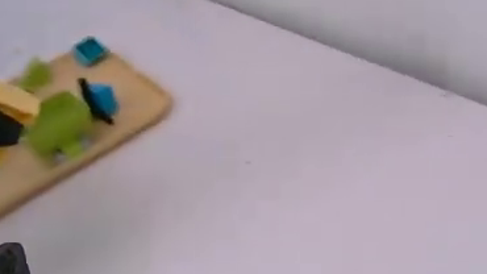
left or right of the gripper, the small yellow plastic block located at [5, 96]?

I'm going with left.

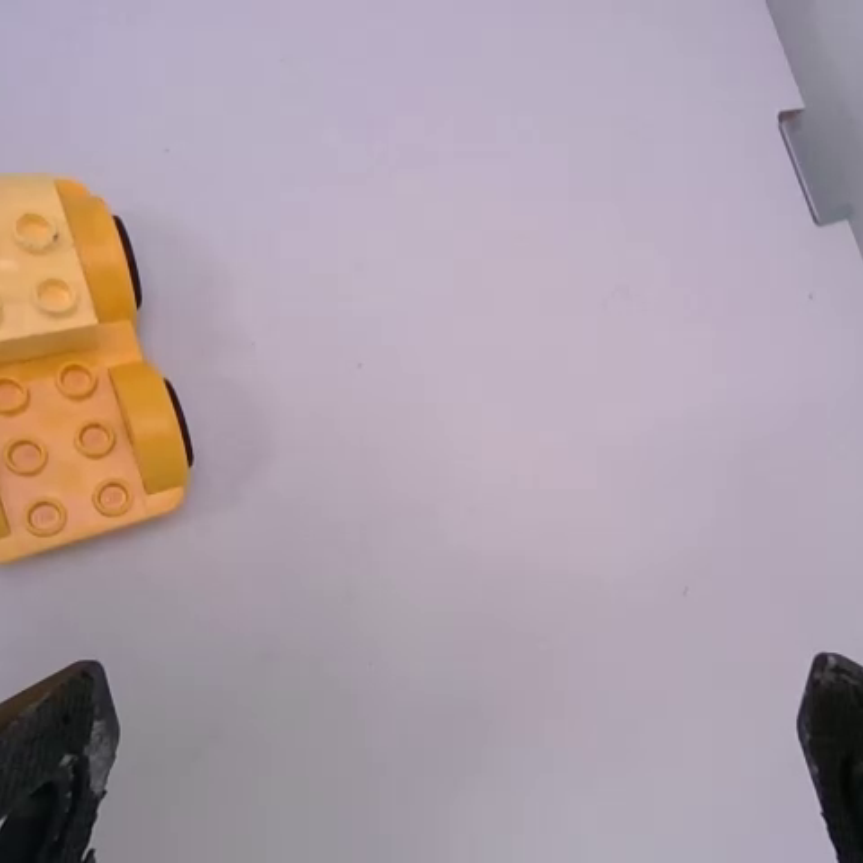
left or right of the gripper, the small yellow plastic block located at [8, 286]?

I'm going with left.

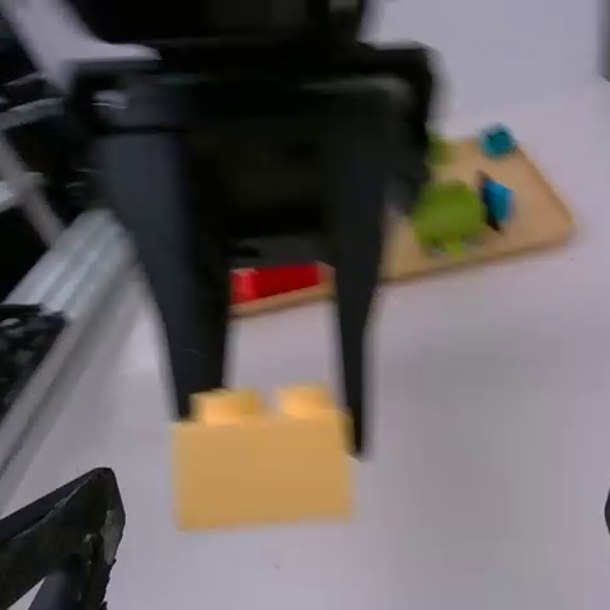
left or right of the gripper, the small yellow plastic block?

I'm going with left.

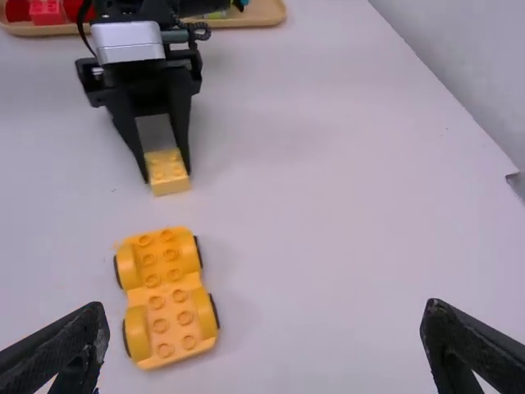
left or right of the gripper, the small yellow plastic block located at [170, 320]?

I'm going with left.

